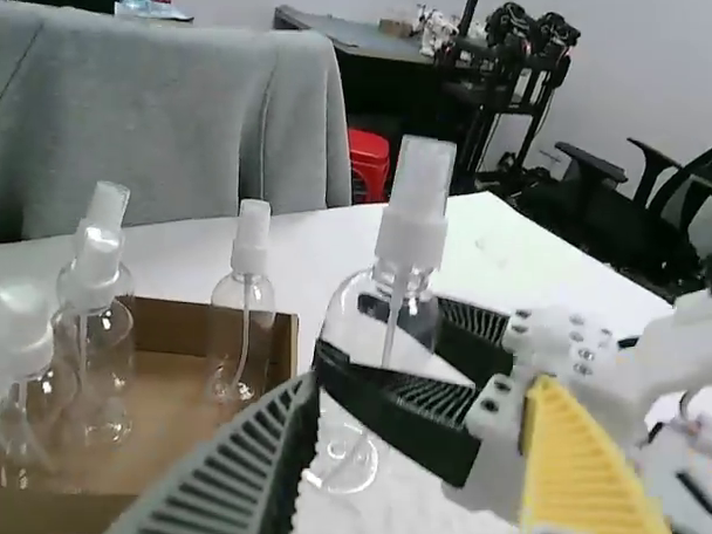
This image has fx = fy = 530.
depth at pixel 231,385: 38cm
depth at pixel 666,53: 179cm
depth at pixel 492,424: 15cm
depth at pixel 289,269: 54cm
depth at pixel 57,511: 27cm
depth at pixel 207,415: 37cm
